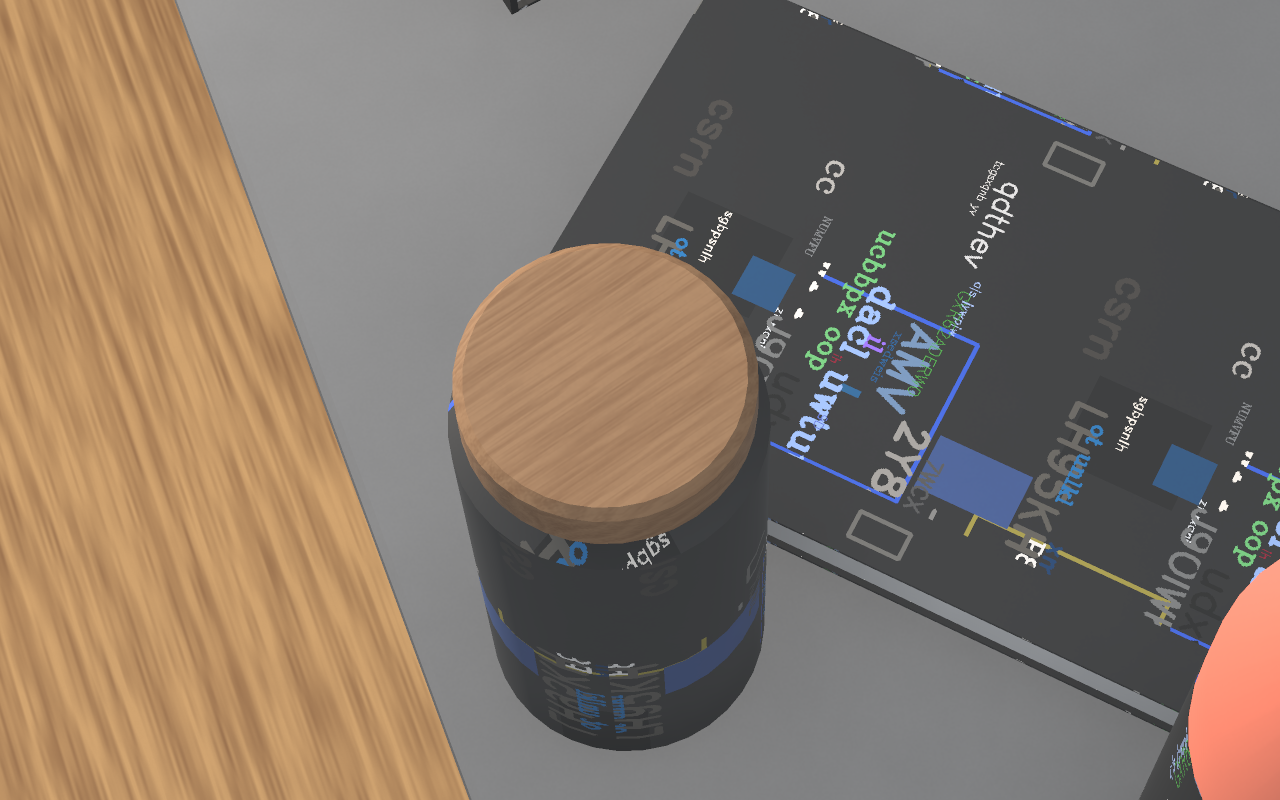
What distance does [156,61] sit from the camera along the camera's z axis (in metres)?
1.822

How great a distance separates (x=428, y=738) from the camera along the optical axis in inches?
64.19

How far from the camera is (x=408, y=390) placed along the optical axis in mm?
679

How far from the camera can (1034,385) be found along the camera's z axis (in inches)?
25.88

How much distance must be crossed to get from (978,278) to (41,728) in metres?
1.082

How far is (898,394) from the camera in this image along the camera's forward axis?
658 mm

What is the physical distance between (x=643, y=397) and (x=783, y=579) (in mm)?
144

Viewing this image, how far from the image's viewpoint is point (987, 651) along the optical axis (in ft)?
2.124

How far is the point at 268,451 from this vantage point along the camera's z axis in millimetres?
1707

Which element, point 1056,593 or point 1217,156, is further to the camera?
point 1217,156

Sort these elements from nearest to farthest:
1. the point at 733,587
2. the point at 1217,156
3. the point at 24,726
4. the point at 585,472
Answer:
the point at 585,472
the point at 733,587
the point at 1217,156
the point at 24,726

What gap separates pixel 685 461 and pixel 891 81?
8.00 inches

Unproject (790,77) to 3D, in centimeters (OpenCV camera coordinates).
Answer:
(3.7, -7.9, 69.3)

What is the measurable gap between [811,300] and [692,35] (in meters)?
0.078

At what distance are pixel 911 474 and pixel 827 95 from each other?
102 millimetres

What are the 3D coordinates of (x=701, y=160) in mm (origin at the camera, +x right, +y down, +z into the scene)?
(15, -58, 684)

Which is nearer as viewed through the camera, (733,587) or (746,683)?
(733,587)

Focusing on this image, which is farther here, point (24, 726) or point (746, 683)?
point (24, 726)

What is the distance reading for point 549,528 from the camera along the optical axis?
523 millimetres

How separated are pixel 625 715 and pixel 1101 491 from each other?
123 mm

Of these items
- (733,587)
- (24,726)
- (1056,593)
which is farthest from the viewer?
(24,726)

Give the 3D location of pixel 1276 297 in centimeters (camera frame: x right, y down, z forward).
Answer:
(14.9, -2.4, 66.5)

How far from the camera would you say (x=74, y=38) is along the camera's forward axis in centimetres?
183.1
